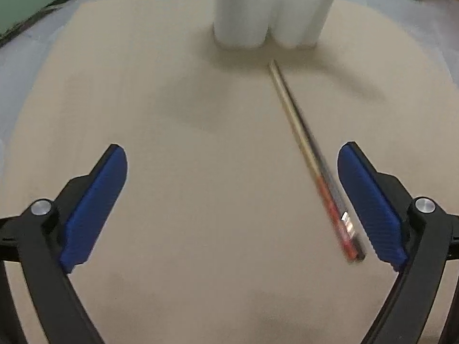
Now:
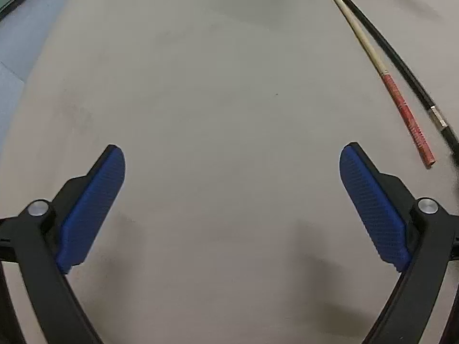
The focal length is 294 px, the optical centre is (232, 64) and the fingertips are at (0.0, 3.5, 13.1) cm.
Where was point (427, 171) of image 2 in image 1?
[348, 265]
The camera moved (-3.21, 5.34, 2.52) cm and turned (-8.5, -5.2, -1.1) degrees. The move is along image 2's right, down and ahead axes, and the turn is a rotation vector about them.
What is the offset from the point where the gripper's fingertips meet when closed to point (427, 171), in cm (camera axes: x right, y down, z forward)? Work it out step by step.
In image 1: (348, 265)
Lens distortion: too large to triangulate
Depth ≈ 15.5 cm
Right of the camera ≈ 13.1 cm
Down from the camera ≈ 7.2 cm
From the fingertips = (right, down, depth) - fingertips = (13.1, 7.2, 15.5) - (0.0, 3.5, 13.1) = (13.1, 3.7, 2.4) cm
Between the fingers? no
